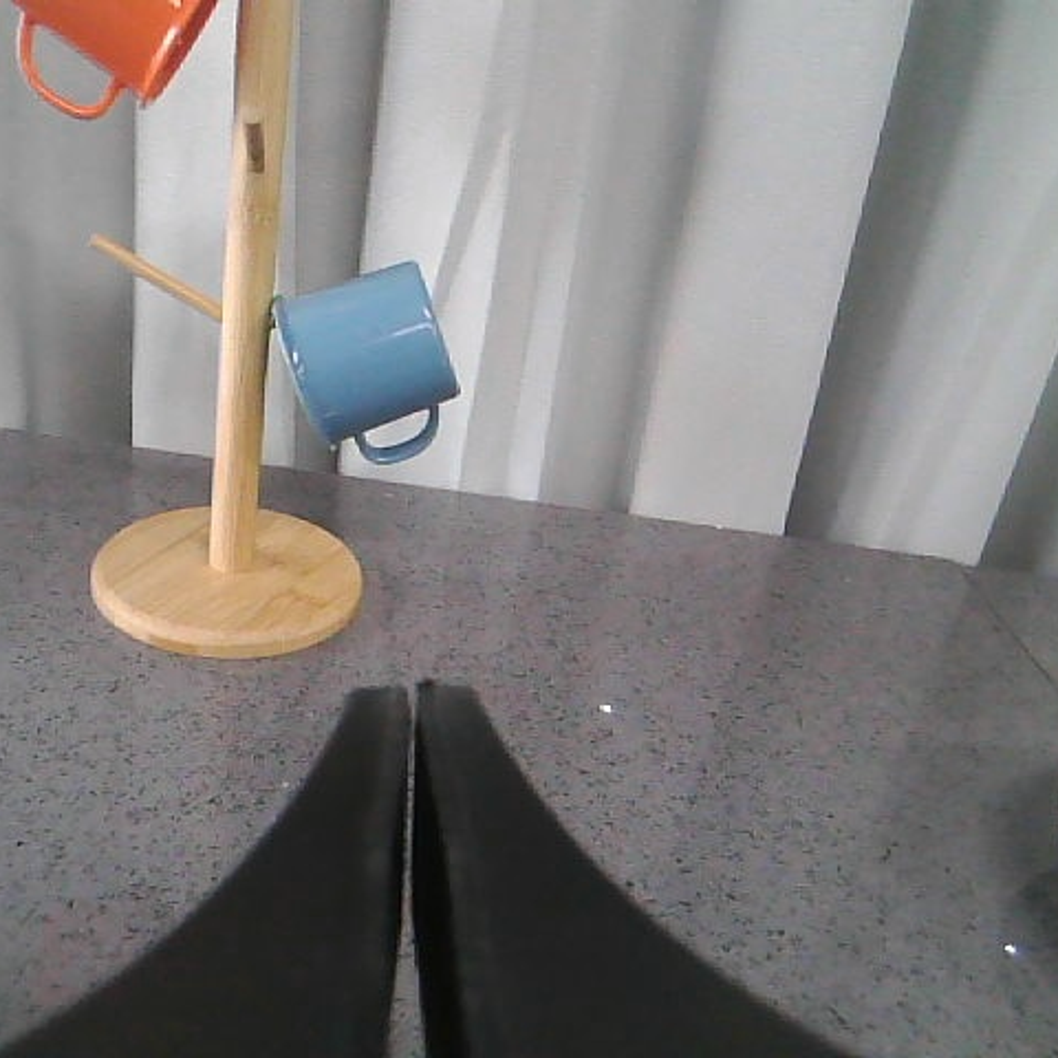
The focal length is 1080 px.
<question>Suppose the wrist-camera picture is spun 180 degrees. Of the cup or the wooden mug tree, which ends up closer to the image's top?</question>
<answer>The wooden mug tree</answer>
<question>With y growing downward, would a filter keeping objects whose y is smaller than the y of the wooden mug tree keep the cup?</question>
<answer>Yes</answer>
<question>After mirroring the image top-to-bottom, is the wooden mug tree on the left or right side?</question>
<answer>Left</answer>
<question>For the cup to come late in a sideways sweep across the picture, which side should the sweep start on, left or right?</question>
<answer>Right</answer>
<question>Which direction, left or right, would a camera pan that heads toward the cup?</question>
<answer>Left</answer>
